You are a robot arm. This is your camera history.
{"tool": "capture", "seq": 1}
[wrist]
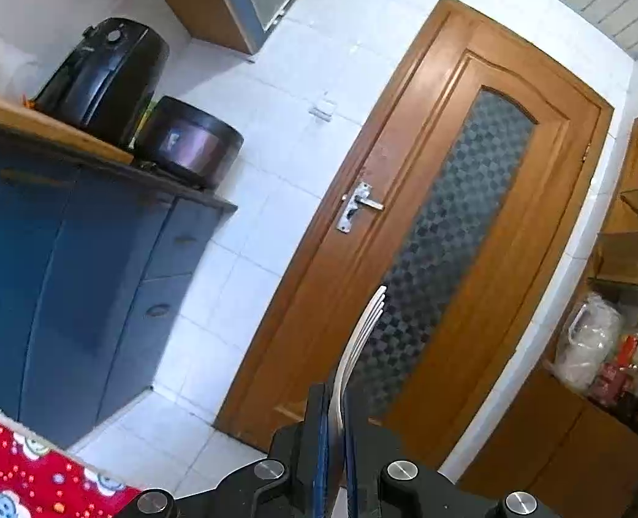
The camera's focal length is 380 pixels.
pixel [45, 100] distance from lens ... 59.7 cm
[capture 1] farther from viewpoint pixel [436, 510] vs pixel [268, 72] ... Pixel [268, 72]
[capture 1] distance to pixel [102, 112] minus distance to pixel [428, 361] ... -59.1 cm
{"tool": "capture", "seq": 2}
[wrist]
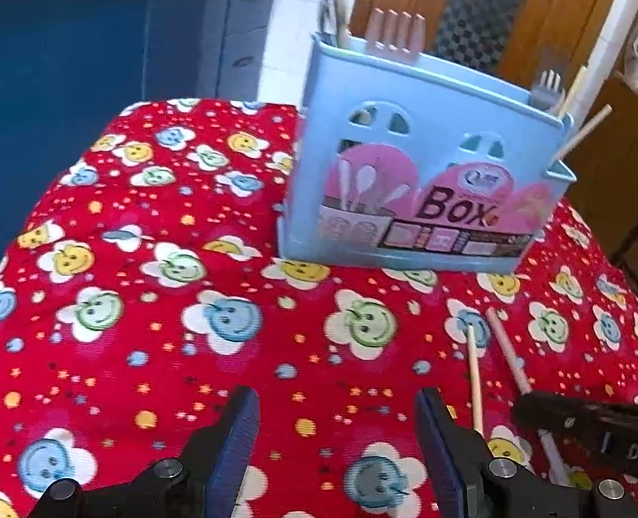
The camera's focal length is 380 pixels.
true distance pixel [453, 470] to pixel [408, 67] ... 16.4 cm
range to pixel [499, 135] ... 18.5 cm
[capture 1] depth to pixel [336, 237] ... 124.9 cm
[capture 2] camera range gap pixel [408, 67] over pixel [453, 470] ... 8.7 cm
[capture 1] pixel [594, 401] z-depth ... 79.1 cm
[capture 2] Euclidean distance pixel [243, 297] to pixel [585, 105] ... 148.9 cm
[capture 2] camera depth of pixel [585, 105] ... 108.2 cm
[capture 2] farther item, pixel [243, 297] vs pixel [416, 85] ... Pixel [243, 297]
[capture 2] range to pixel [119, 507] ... 6.2 cm
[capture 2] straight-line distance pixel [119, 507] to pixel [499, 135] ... 22.6 cm
